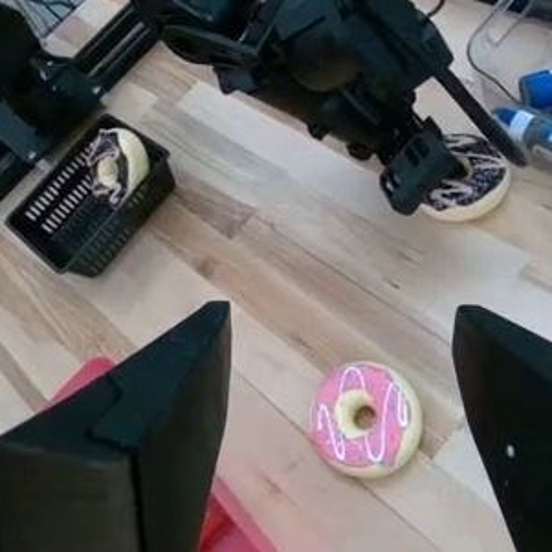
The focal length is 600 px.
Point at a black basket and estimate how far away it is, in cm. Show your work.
Location: (70, 226)
Opposite edges: (43, 257), (151, 140)
Size in pixels = √((151 − 43)² + (257 − 140)²) = 159 px
Actual size ≈ 16.1 cm
Depth = focal length × actual size / size in pixels = 600 × 16.1 / 159 = 60.8 cm
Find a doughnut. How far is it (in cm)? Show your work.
Location: (367, 446)
Opposite edges: (366, 362), (366, 477)
Size in pixels = 477 − 362 = 115 px
Actual size ≈ 8.0 cm
Depth = focal length × actual size / size in pixels = 600 × 8.0 / 115 = 41.7 cm
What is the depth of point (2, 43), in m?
0.601
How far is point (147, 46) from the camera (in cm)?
75.8
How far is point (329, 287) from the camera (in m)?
0.519
